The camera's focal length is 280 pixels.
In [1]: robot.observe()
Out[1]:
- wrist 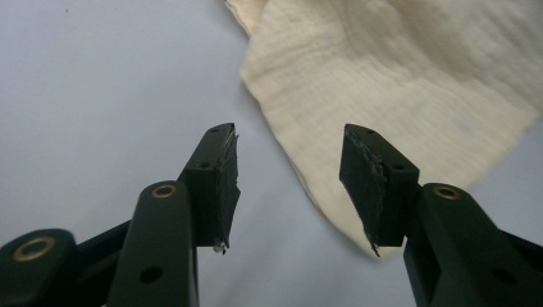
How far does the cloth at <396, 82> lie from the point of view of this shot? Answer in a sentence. The camera depth at the cloth at <396, 82> is 0.206 m.
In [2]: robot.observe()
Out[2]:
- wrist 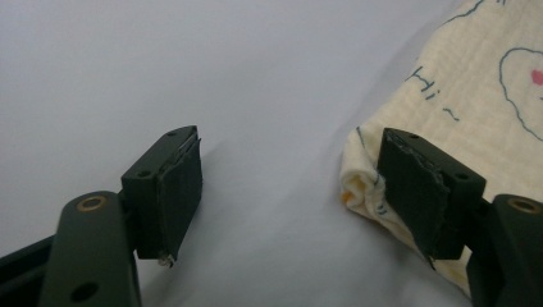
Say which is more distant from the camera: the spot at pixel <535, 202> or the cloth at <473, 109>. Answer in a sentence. When the spot at pixel <535, 202> and the cloth at <473, 109> are compared by camera distance, the farther is the cloth at <473, 109>.
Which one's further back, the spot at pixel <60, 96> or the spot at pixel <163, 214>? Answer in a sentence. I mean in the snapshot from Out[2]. Ranking the spot at pixel <60, 96> and the spot at pixel <163, 214> by depth, the farther comes out as the spot at pixel <60, 96>.
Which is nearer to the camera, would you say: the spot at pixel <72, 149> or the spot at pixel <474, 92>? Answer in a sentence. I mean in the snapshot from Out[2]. Of the spot at pixel <72, 149> and the spot at pixel <474, 92>, nearest the camera position is the spot at pixel <72, 149>.
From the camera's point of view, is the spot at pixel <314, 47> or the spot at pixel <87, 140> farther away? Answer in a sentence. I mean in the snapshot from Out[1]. Seen from the camera, of the spot at pixel <87, 140> and the spot at pixel <314, 47> the further one is the spot at pixel <314, 47>.
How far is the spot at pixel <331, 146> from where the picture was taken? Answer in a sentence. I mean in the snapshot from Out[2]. The spot at pixel <331, 146> lies at roughly 0.151 m from the camera.
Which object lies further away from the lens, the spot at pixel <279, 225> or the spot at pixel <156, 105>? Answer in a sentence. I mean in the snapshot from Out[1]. From the camera's viewpoint, the farther of the spot at pixel <279, 225> and the spot at pixel <156, 105> is the spot at pixel <156, 105>.
